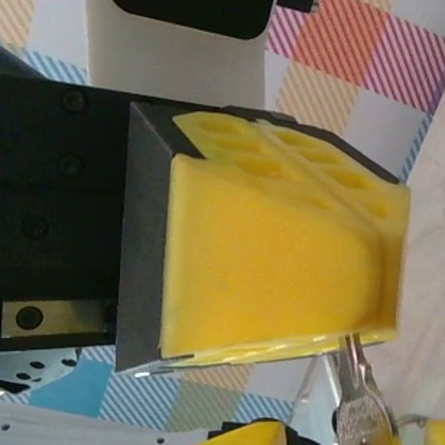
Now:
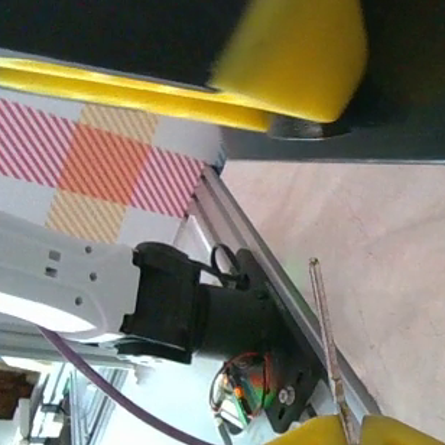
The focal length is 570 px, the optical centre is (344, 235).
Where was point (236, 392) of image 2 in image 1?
out of view
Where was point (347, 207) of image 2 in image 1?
out of view
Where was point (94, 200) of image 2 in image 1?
hidden
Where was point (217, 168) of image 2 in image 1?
hidden
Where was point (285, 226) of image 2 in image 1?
[406, 398]
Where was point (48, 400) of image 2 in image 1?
out of view
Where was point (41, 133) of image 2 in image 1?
hidden
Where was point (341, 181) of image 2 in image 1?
out of view
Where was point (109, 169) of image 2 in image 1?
hidden
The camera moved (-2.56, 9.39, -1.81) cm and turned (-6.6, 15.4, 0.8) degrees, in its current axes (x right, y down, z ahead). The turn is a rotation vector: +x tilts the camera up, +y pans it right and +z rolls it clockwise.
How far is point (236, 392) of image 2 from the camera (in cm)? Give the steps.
Same point in image 1: out of view, so can't triangulate
Depth by eye: about 47.7 cm
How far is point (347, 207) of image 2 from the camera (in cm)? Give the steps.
Same point in image 1: out of view, so can't triangulate
Depth by eye: about 44.6 cm
